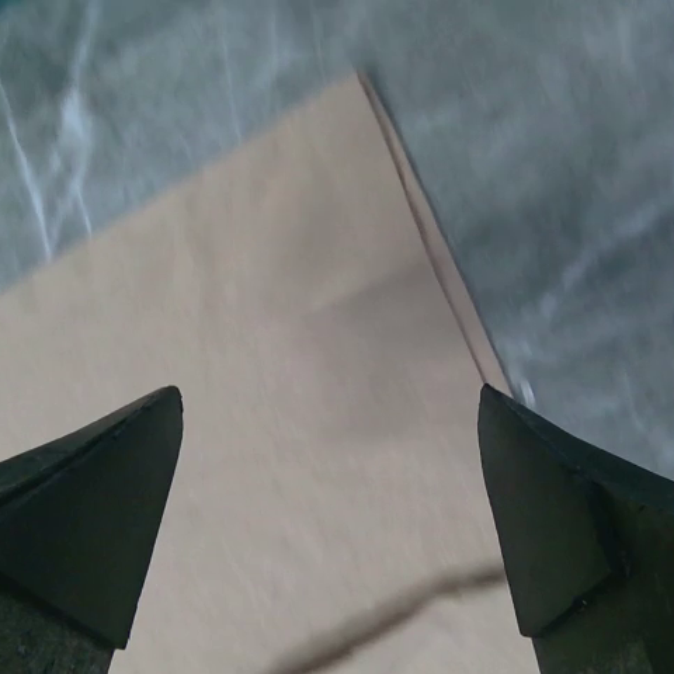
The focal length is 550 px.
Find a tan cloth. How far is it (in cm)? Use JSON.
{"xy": [271, 288], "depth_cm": 19.8}
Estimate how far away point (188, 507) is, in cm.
23.2
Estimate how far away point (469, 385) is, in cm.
19.2
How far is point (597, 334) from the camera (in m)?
0.179
